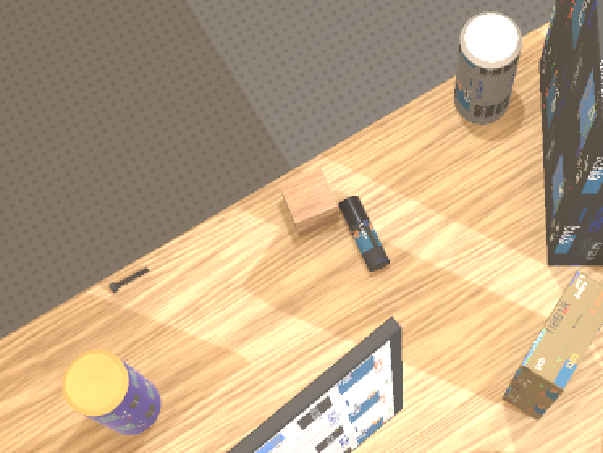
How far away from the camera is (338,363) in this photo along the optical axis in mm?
610

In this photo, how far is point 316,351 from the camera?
103.8 cm

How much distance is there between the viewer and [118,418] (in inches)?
36.97

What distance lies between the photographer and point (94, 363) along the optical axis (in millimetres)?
915

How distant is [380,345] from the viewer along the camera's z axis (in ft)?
2.017

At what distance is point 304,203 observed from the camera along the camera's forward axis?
1037 millimetres

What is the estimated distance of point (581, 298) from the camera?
856 millimetres
